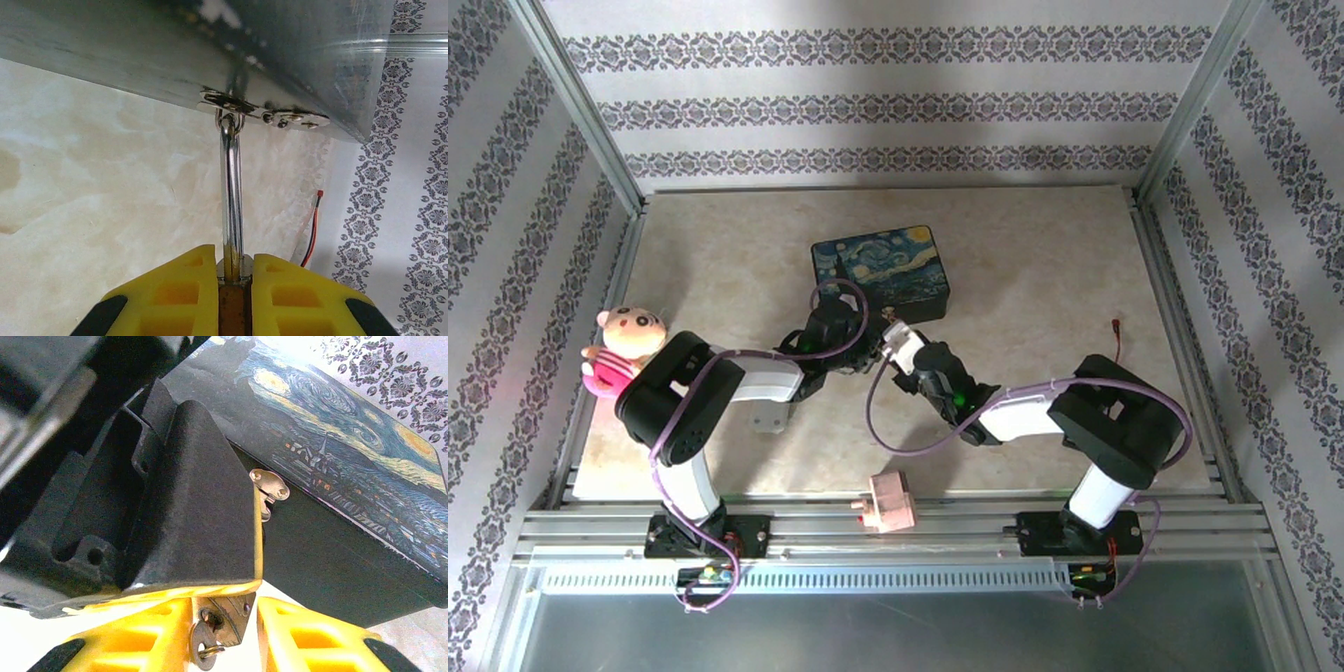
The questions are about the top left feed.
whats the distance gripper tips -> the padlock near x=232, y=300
Distance is 0.8 in.

